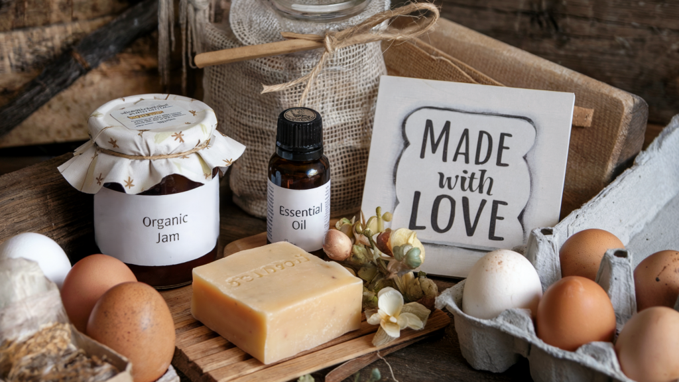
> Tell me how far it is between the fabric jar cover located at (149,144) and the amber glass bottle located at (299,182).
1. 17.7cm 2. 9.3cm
2
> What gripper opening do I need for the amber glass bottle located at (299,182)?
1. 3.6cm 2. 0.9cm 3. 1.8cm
1
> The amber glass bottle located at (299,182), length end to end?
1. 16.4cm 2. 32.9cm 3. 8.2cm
3
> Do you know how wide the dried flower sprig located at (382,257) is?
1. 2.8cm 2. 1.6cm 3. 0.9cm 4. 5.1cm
4
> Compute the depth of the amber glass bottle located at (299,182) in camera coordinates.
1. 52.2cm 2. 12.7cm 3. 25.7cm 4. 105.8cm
1
